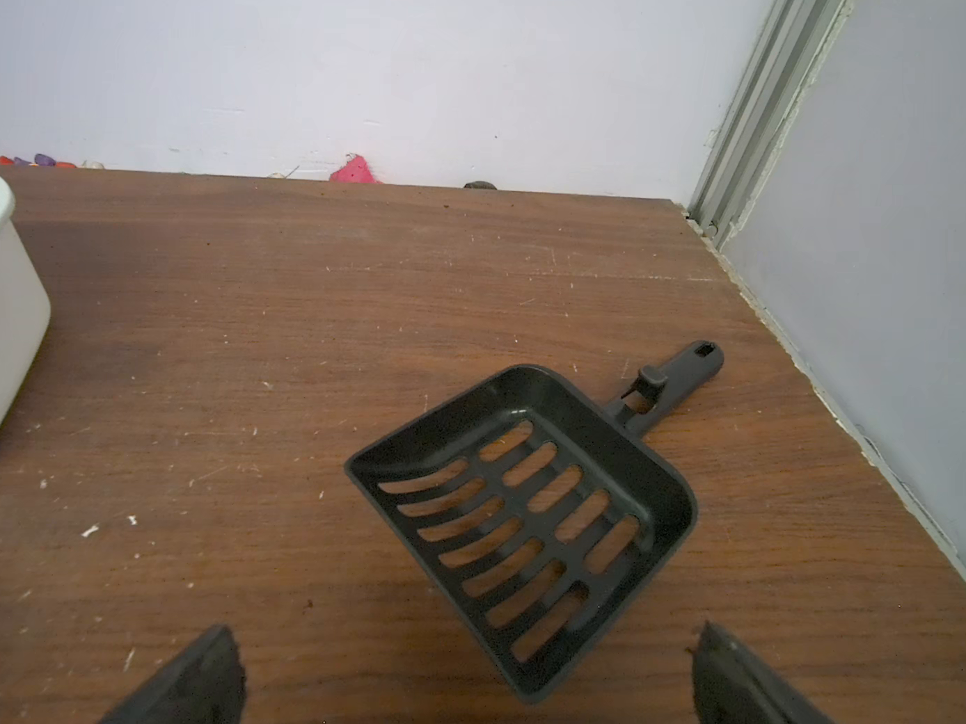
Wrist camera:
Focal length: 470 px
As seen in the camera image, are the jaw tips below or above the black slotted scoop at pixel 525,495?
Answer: below
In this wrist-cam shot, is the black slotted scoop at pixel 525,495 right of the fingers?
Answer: yes
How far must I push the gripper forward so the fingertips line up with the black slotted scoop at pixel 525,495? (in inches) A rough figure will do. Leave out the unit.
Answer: 4
